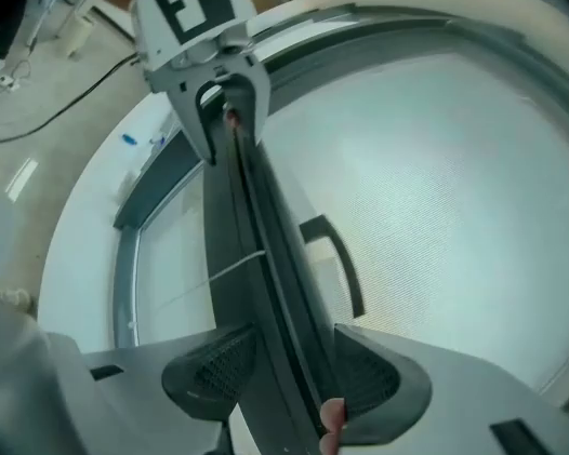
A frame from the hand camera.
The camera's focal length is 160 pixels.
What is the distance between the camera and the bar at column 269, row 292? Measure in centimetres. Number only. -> 14.0
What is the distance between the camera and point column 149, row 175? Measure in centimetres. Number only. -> 46.1
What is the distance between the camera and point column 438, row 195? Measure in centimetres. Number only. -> 16.7
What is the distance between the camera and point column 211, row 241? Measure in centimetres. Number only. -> 21.8
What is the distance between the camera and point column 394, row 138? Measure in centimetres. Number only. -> 22.3
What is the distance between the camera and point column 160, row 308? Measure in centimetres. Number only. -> 40.7
